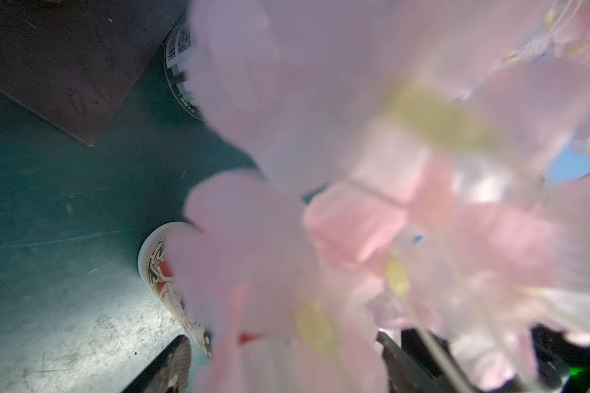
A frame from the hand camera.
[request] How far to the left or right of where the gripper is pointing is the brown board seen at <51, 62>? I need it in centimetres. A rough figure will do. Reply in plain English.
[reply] For the fingers to line up with the brown board seen at <51, 62>, the hand should shift 13 centimetres to the left.
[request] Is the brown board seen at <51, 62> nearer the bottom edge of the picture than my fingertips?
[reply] No.
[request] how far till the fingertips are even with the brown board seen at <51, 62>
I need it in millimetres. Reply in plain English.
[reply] The along-axis distance from the fingertips to the brown board seen at <51, 62> works out to 89 millimetres.
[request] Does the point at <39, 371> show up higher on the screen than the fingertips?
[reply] No.
